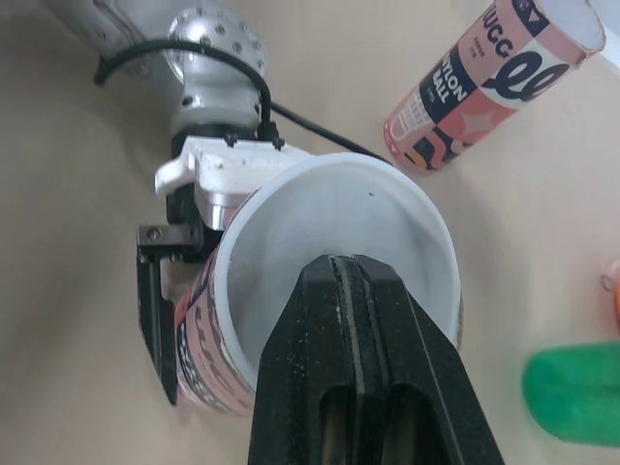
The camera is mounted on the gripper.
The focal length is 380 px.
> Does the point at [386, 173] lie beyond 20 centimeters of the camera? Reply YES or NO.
NO
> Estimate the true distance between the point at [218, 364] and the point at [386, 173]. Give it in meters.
0.07
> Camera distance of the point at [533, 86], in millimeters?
238
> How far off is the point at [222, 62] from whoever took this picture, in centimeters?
19
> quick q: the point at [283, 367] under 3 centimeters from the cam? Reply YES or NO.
NO
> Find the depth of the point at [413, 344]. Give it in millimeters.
63
